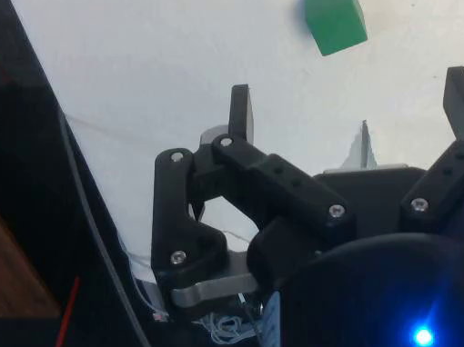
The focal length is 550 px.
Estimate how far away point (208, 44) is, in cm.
62.6
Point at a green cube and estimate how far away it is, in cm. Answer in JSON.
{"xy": [334, 14], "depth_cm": 54.0}
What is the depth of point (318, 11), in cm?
54.5
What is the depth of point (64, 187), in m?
1.310
